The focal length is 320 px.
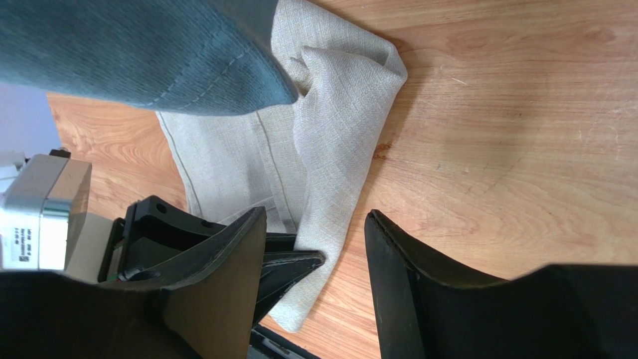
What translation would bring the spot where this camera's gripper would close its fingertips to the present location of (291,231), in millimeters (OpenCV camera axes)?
(-19, 27, 115)

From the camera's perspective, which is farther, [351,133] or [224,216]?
[224,216]

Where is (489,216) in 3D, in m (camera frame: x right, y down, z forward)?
(0.094, 0.020, 0.173)

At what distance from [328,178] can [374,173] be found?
0.030 m

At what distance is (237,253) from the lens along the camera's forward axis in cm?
10.0

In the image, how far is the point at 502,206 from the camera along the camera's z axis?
0.168m

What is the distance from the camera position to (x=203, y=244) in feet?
0.326

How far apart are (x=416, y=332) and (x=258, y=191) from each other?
0.725 ft

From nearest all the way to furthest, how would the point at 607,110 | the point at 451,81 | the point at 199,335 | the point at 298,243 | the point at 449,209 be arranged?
1. the point at 199,335
2. the point at 607,110
3. the point at 451,81
4. the point at 449,209
5. the point at 298,243

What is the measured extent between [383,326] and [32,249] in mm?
153

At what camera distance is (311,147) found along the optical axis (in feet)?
0.647

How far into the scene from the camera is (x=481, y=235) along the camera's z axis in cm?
17.9

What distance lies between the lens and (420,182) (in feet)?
0.625

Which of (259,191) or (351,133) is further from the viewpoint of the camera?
(259,191)

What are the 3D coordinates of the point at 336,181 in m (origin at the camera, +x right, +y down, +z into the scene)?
(0.014, 0.002, 0.201)

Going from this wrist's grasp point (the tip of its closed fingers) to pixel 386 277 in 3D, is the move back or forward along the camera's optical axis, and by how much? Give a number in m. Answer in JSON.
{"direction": "back", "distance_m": 0.048}

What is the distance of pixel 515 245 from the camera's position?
169 millimetres

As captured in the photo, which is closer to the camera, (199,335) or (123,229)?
(199,335)

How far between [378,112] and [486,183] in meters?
0.068

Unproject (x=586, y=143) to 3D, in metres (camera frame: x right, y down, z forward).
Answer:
(0.120, -0.015, 0.140)

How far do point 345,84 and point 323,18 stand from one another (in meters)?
0.048

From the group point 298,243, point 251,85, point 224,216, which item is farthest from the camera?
point 224,216

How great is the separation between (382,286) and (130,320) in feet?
0.261

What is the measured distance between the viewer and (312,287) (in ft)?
0.849

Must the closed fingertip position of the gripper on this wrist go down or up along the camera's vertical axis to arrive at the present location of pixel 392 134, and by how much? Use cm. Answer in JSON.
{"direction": "up", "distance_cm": 4.3}

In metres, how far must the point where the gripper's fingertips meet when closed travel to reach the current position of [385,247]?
0.053

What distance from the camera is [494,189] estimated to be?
0.167 metres
